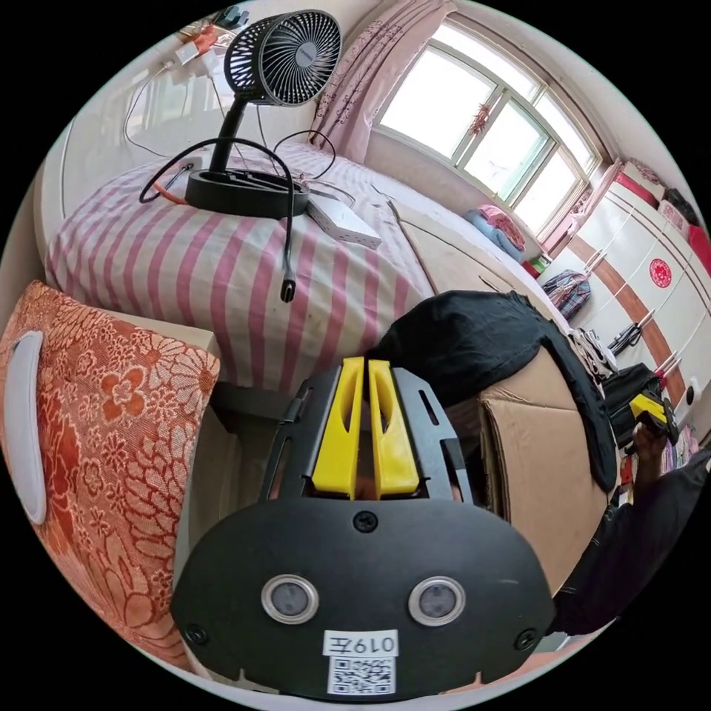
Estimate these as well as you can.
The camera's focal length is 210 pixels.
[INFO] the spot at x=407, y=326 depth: 26 cm
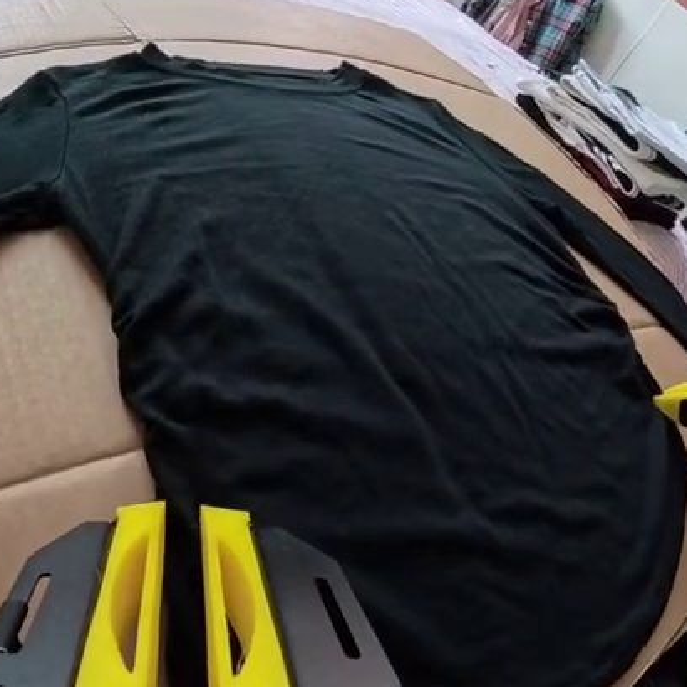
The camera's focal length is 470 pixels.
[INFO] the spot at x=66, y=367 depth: 24 cm
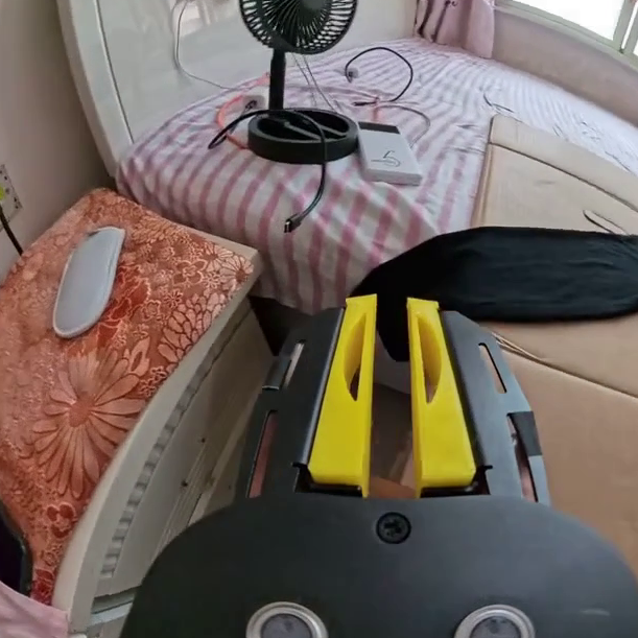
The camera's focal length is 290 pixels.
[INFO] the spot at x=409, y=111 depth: 64 cm
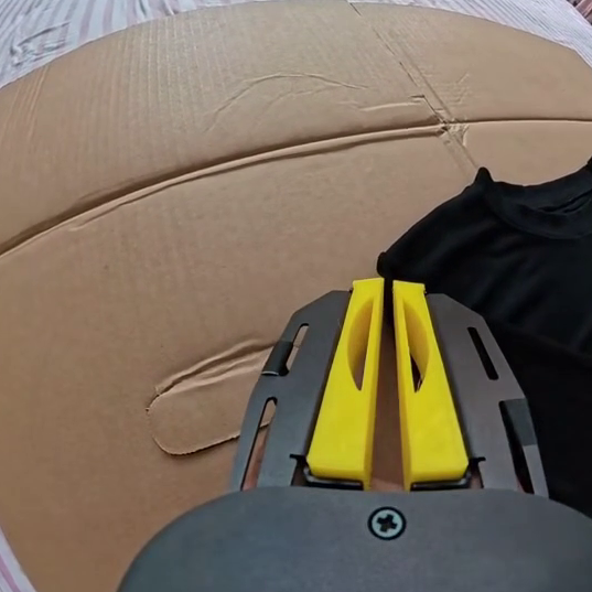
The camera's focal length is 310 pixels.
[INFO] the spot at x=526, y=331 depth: 22 cm
